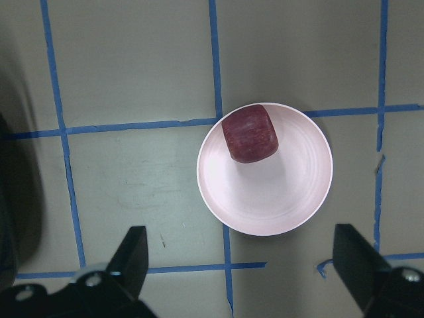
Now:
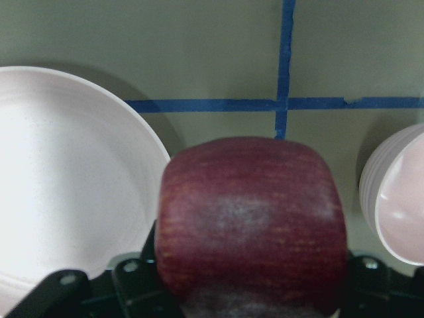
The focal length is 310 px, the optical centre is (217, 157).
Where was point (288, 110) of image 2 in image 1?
[385, 113]
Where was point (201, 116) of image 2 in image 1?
[337, 118]
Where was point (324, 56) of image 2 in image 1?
[405, 82]
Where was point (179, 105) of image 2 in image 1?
[325, 113]
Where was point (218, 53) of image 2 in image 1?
[346, 85]
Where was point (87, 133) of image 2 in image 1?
[279, 129]
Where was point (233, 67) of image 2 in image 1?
[354, 92]
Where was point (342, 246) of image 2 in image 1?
on the gripper
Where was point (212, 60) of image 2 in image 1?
[343, 89]
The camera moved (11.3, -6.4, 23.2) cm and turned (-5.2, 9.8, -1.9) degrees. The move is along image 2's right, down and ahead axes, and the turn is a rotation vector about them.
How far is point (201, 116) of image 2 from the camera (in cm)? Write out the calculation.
In image 1: (337, 118)
Lens distortion: small
Corrected for the turn = (337, 118) rotated by (5.2, -9.8, 1.9) degrees = (282, 95)
Disparity in x = 282 - 201 = 81 px
Pixels from centre = 282 - 217 = 65 px
Depth = (focal length * move right - pixels from centre * move ahead) / disparity = (310 * 11.3 - 65 * 23.2) / 81 = (3503 - 1508) / 81 = 1995 / 81 = 24.6 cm
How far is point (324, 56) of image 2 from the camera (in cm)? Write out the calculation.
In image 1: (405, 82)
Lens distortion: small
Corrected for the turn = (405, 82) rotated by (5.2, -9.8, 1.9) degrees = (345, 64)
Disparity in x = 345 - 324 = 21 px
Pixels from centre = 345 - 217 = 128 px
Depth = (focal length * move right - pixels from centre * move ahead) / disparity = (310 * 11.3 - 128 * 23.2) / 21 = (3503 - 2969.6) / 21 = 533.4 / 21 = 25.4 cm
